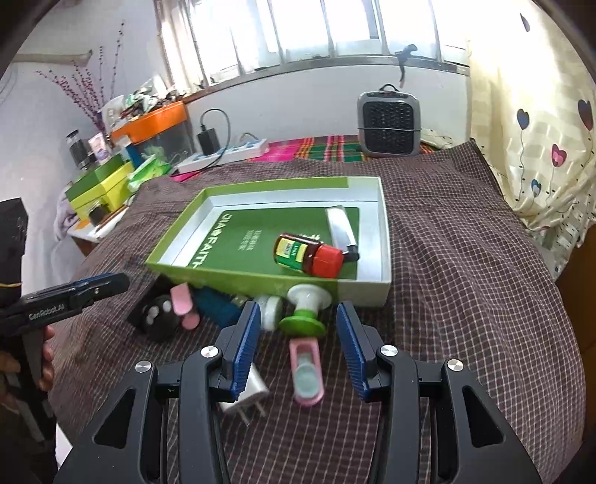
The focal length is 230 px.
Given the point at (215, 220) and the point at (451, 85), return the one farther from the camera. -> point at (451, 85)
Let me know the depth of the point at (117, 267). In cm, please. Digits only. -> 28.2
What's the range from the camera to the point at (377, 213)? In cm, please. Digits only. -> 24.8
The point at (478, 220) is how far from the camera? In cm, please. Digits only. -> 21.7
